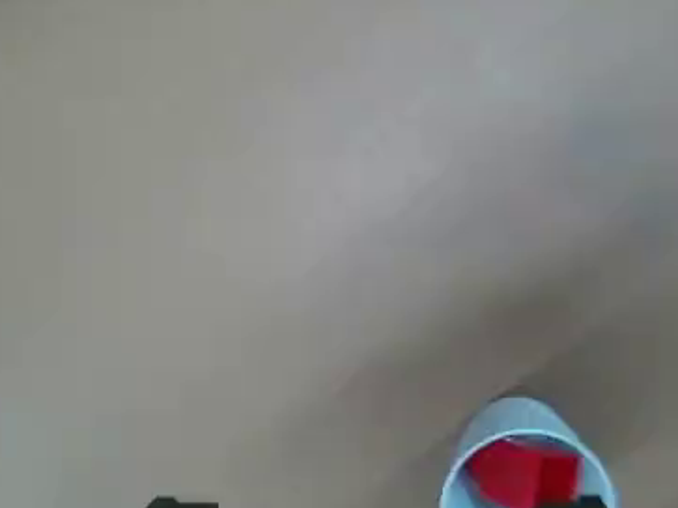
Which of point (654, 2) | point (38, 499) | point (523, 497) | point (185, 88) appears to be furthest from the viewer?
point (38, 499)

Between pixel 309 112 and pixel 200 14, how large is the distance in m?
0.075

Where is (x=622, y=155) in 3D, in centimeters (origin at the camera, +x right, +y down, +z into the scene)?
(14.7, -5.1, 36.2)

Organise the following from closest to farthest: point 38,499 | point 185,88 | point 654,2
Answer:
point 654,2 → point 185,88 → point 38,499

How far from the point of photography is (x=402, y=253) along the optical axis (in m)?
0.385

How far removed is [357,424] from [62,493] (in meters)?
0.177

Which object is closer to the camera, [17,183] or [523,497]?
[523,497]

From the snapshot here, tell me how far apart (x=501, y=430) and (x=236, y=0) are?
254 mm

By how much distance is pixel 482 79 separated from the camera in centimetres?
37.0

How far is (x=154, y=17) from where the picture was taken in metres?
0.393

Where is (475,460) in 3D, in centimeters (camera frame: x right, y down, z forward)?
(6.8, 10.3, 35.1)

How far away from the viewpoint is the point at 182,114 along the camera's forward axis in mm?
396

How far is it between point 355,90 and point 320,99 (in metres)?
0.019

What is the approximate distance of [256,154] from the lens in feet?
1.287

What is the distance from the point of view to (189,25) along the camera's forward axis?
1.282 feet

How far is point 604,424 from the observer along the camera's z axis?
376 millimetres

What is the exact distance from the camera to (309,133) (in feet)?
1.269

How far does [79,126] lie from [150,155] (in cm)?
4.1

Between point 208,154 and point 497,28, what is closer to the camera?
point 497,28

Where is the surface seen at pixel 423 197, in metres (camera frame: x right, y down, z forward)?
(0.045, -0.030, 0.380)

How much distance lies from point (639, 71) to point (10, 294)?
1.179ft

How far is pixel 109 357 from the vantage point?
41.7 cm
